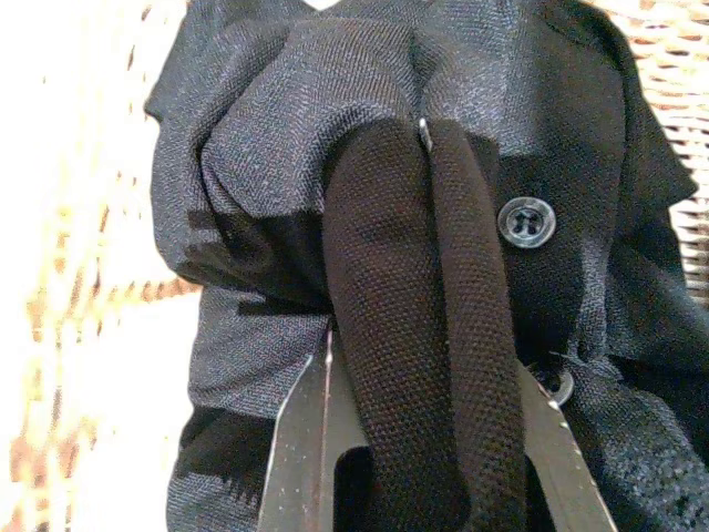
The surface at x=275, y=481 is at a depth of 69mm.
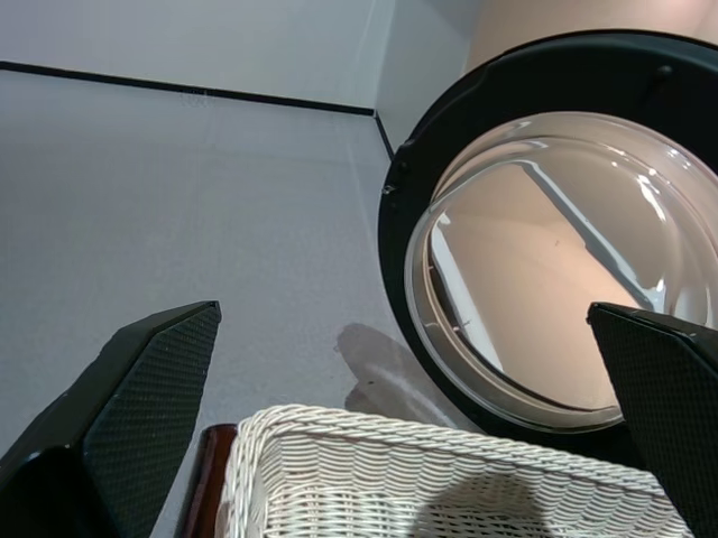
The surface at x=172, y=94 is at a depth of 1479mm.
